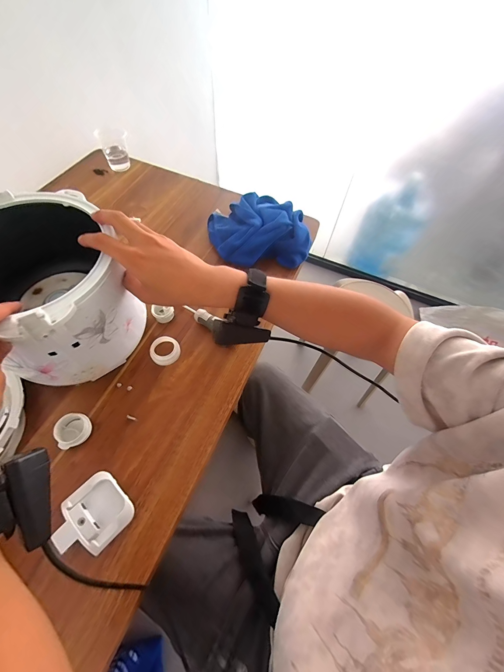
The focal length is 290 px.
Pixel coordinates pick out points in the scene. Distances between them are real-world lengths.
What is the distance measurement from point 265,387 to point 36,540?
1.537 ft

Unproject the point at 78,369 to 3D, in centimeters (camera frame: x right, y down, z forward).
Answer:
(-22.1, 4.2, 36.7)

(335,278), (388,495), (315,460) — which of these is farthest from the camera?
(335,278)

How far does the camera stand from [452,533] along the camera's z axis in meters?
0.23

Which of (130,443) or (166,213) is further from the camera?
(166,213)

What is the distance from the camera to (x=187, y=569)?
0.46 meters

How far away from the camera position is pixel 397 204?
129.0 cm

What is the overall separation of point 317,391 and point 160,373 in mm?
893

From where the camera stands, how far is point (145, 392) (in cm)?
42.4

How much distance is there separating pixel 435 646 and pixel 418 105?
115.5 centimetres

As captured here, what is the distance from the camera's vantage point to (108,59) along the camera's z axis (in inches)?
40.55

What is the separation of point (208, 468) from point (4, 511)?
83.1cm

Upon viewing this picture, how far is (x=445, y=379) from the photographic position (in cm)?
27.5

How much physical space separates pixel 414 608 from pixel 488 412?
17.0 centimetres

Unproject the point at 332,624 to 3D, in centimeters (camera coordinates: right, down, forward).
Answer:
(7.6, 27.2, 27.2)

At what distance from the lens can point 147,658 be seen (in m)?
0.73

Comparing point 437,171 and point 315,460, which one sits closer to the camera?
point 315,460

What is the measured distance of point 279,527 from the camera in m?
0.47

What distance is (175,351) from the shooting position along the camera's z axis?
17.82 inches

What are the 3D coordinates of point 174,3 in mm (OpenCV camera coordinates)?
(-255, -1092, 949)

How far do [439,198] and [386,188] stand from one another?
0.691 ft

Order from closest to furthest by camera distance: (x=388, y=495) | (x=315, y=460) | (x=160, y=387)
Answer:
1. (x=388, y=495)
2. (x=160, y=387)
3. (x=315, y=460)
